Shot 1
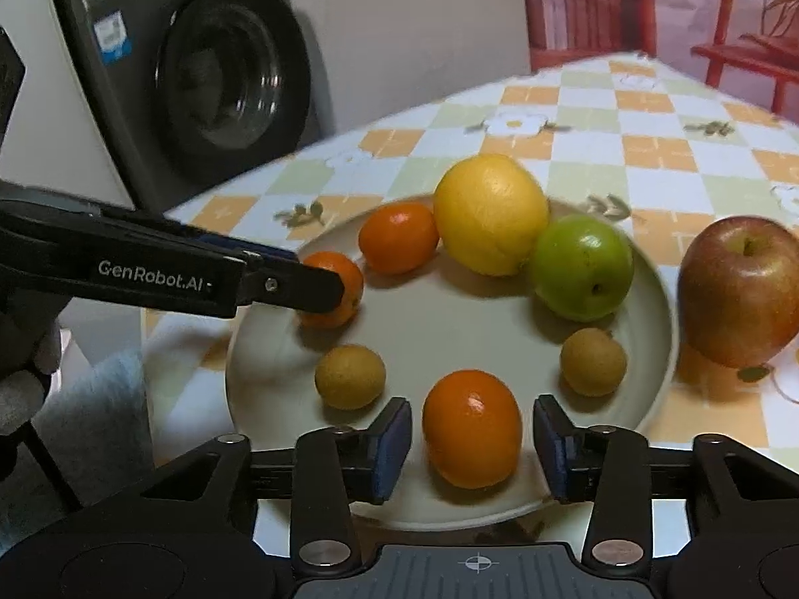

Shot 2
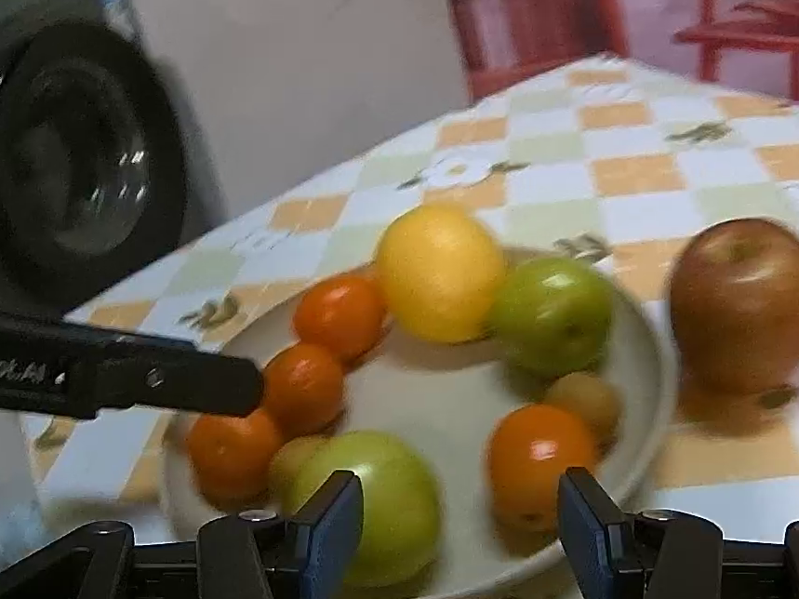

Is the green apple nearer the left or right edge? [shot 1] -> right
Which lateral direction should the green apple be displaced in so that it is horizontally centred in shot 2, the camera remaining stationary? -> left
